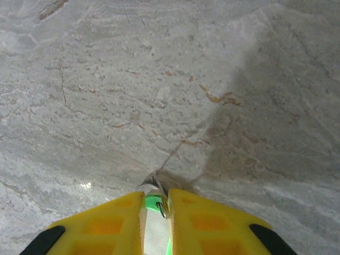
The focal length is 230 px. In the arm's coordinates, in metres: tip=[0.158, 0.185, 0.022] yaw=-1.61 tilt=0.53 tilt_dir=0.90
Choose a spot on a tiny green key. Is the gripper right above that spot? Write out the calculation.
Tiny green key: pixel (153, 202)
Going straight down, the gripper lands at: (165, 192)
Gap right in the picture ≈ -0.005 m
Gap up in the picture ≈ -0.005 m
Picture right, in the arm's axes = (cos(yaw), sin(yaw)) = (cos(-1.61), sin(-1.61)) = (-0.039, -0.999)
Picture up, in the arm's axes = (-sin(yaw), cos(yaw)) = (0.999, -0.039)
Move = gap right × picture right + gap up × picture up = -0.005 × (-0.039, -0.999) + (-0.005) × (0.999, -0.039) = (-0.005, 0.005) m
New position = tip + move = (0.158, 0.185) + (-0.005, 0.005) = (0.153, 0.190) m
Length of the move = √((-0.005)² + 0.005²) = 0.007 m
Lined up (within 0.02 m)? 0.007 < 0.02, so yes
